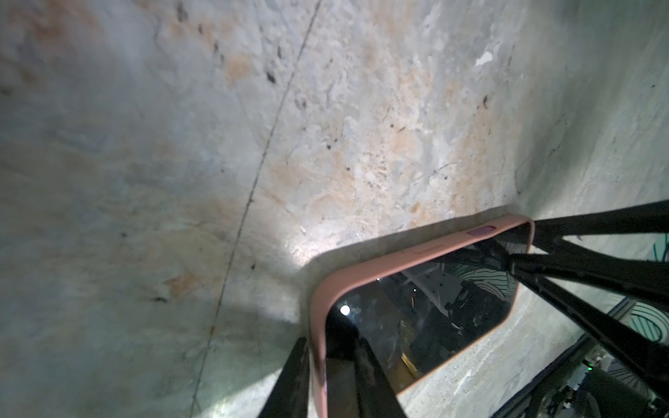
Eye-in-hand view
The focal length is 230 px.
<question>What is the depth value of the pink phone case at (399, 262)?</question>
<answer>9.6 cm.</answer>
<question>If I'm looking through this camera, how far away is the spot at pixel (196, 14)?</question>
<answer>5.5 cm.</answer>
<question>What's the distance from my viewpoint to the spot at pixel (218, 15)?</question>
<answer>5.7 cm.</answer>
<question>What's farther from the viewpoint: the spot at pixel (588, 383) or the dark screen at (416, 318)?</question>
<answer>The spot at pixel (588, 383).</answer>
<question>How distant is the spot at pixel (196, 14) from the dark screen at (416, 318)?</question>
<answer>12.6 cm.</answer>
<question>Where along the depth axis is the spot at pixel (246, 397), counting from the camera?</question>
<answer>9.1 cm.</answer>
